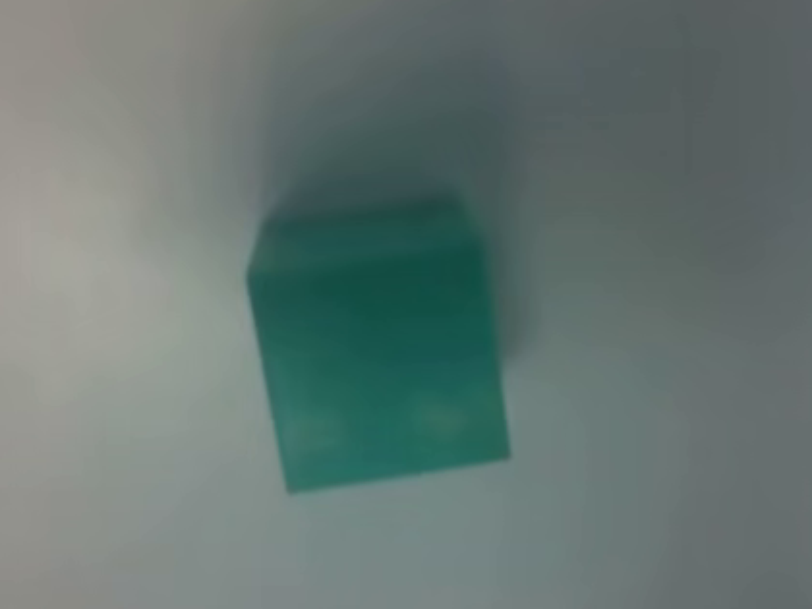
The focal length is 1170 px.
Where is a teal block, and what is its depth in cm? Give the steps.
Pixel: (372, 306)
Endpoints: (263, 360), (492, 324)
Apparent size = sqrt((492 - 263)^2 + (360 - 324)^2) = 232 px
Actual size ≈ 3.9 cm
Depth = focal length * actual size / apparent size = 1170 * 3.9 / 232 = 19.7 cm
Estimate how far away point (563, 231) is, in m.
0.235
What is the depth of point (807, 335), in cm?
24.6
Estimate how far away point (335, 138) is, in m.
0.227
